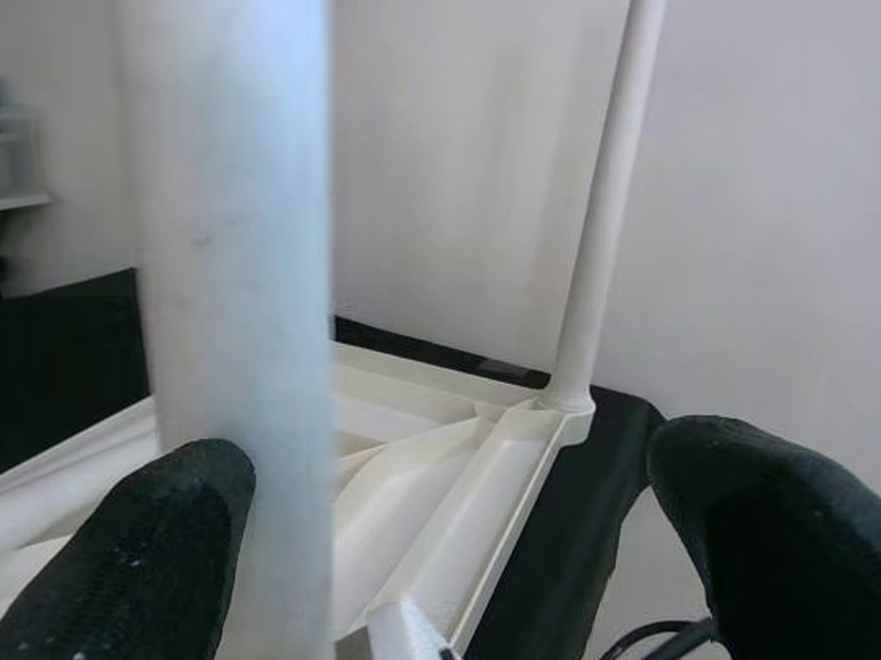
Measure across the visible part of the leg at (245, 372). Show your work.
Physical size ≈ 2.9 cm
Opposite edges: (152, 376), (332, 370)
Size in the image = sqrt((332 - 152)^2 + (376 - 370)^2) = 180 px
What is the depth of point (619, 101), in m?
0.550
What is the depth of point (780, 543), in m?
0.071
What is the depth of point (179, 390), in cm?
9.9
